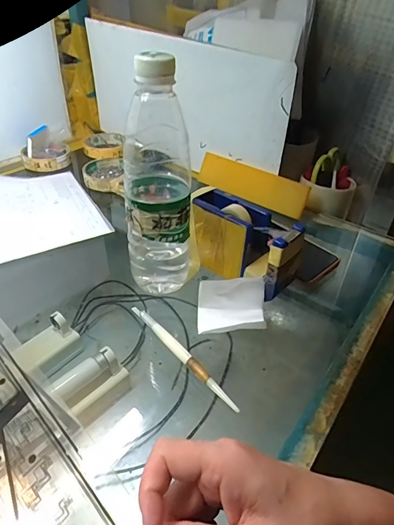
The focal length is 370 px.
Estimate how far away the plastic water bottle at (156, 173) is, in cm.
35.3
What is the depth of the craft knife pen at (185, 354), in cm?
33.3
